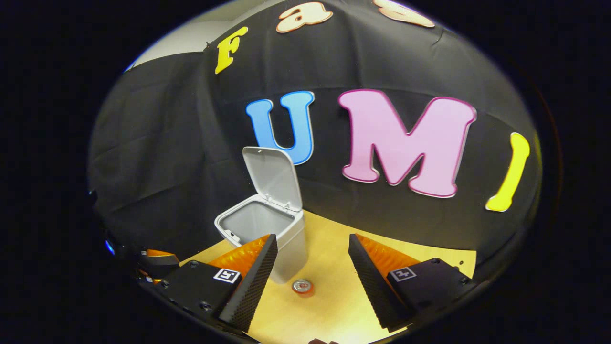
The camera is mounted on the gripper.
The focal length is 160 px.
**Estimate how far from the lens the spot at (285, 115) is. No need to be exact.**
525 mm

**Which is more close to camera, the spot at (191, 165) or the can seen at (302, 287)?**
the can seen at (302, 287)

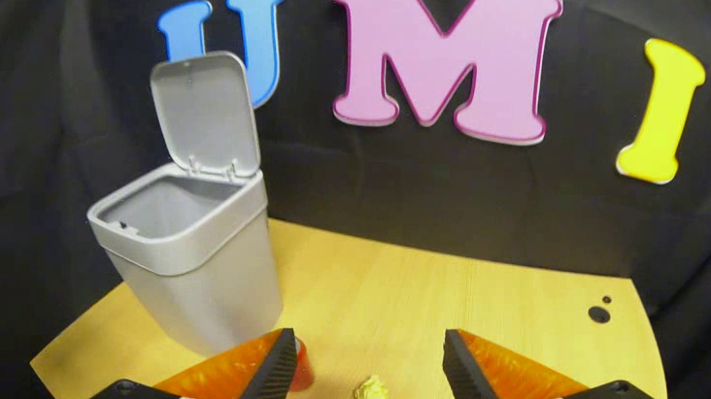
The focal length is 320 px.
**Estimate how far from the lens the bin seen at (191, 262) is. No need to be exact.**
293 mm

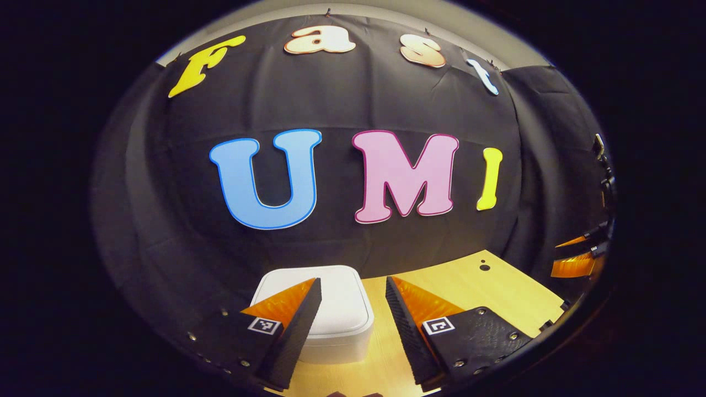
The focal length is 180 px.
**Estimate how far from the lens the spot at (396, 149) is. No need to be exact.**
479 mm

